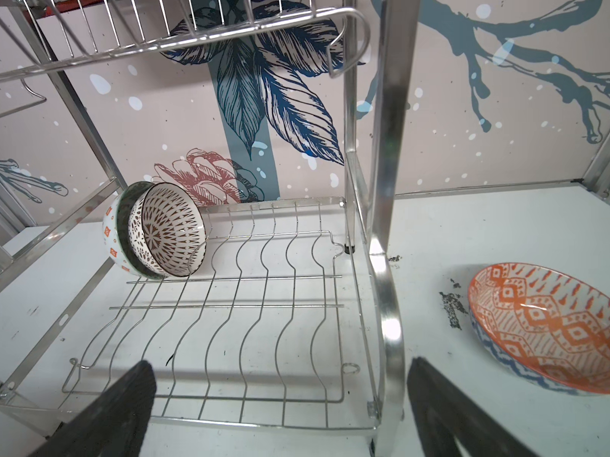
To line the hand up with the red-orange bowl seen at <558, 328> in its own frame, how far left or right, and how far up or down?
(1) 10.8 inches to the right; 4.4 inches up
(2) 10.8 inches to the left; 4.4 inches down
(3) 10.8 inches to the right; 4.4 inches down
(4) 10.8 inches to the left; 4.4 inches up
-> 3
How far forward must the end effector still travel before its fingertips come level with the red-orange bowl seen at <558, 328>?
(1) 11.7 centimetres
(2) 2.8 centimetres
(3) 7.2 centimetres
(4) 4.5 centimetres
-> 1
